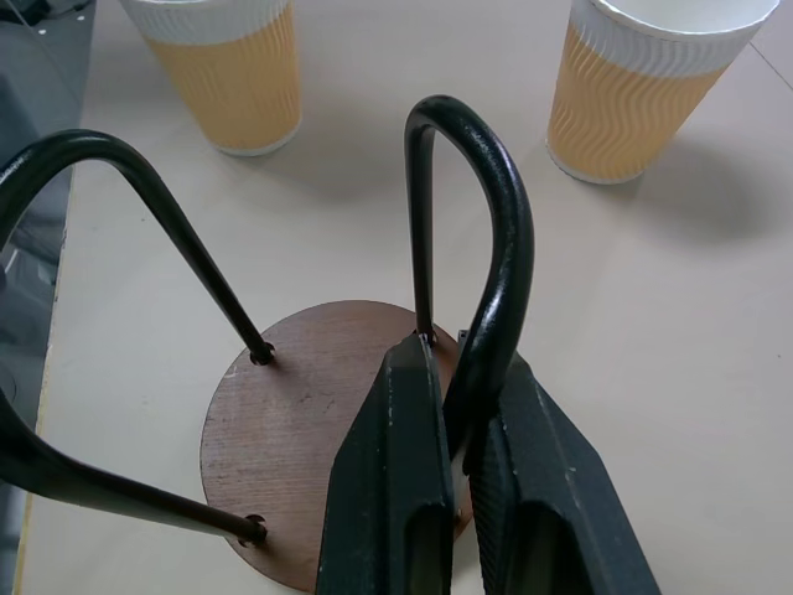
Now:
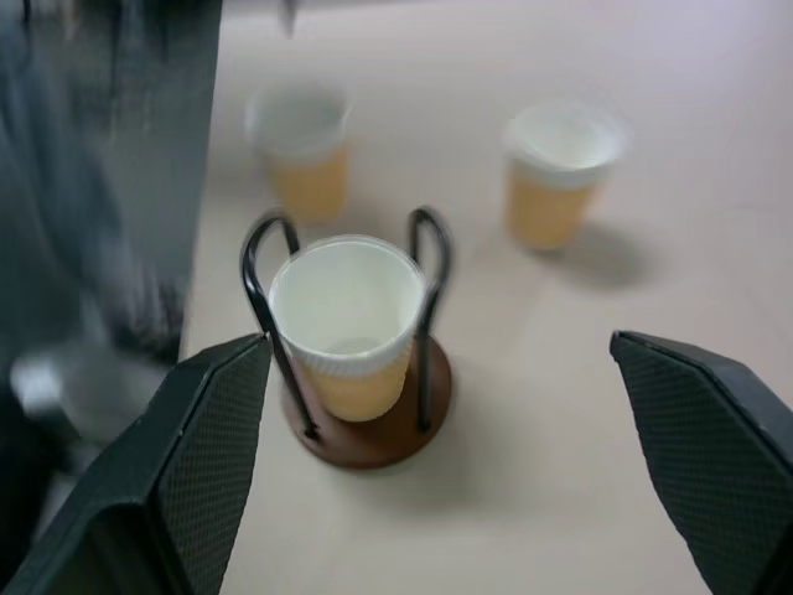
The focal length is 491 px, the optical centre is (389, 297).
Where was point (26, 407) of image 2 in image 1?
out of view
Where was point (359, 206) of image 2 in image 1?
[324, 117]
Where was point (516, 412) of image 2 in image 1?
hidden
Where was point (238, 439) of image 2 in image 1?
on the gripper
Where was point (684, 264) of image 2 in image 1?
out of view
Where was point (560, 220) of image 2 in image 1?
[645, 131]
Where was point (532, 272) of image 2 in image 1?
[595, 216]
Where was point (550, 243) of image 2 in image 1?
[620, 170]
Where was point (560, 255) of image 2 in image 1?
[636, 189]
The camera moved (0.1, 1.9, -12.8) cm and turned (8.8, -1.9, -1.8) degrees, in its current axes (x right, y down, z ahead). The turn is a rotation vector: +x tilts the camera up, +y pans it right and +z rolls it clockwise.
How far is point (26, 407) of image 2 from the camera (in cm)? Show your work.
Match in image 1: out of view, so can't triangulate
Estimated depth: about 39.9 cm
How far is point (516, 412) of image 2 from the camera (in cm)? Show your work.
Match in image 1: hidden, so can't triangulate
Estimated depth: about 29.0 cm
